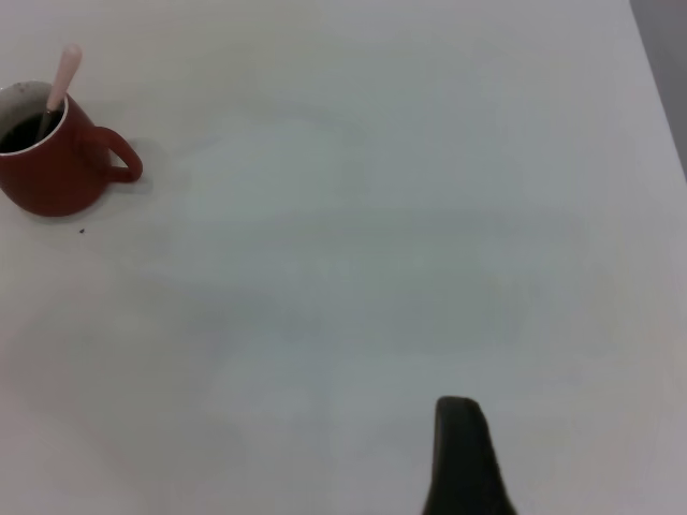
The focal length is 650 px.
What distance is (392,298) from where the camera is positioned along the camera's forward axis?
20.60 inches

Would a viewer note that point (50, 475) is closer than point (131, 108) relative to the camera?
Yes

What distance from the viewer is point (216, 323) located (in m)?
0.52

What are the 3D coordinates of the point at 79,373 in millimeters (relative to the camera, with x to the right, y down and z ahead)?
(-197, 85, 504)

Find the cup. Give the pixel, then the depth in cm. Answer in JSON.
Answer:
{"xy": [47, 172], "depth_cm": 52.6}

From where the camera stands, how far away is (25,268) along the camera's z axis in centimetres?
55.3

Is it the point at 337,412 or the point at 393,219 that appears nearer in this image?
the point at 337,412

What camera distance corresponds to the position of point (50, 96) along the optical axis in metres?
0.54

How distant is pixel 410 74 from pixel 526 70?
11.2cm

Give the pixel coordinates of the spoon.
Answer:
[62, 74]

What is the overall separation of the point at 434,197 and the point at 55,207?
0.33m

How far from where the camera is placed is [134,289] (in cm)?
53.9

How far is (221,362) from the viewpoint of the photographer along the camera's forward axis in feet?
1.65

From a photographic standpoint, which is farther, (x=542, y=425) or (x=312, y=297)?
(x=312, y=297)

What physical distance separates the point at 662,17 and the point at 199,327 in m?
0.67

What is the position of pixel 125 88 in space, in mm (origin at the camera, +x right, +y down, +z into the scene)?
(-210, -173, 650)

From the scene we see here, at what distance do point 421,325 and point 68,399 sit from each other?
0.897 feet

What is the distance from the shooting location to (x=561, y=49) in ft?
2.13

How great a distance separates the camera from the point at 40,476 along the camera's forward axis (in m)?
0.47
